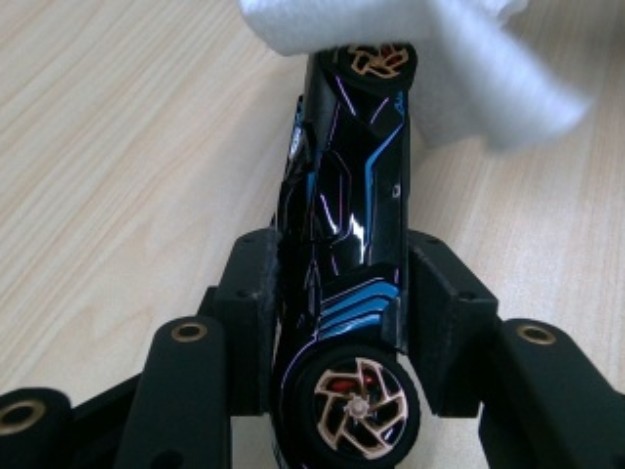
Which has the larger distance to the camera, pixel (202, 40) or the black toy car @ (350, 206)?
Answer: Pixel (202, 40).
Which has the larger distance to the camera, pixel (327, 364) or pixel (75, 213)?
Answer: Pixel (75, 213).
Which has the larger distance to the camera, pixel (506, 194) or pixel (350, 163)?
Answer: Pixel (506, 194).
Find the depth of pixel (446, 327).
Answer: 2.9 inches.
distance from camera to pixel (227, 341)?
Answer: 2.8 inches.
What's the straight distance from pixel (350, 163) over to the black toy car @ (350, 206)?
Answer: 0.4 inches.
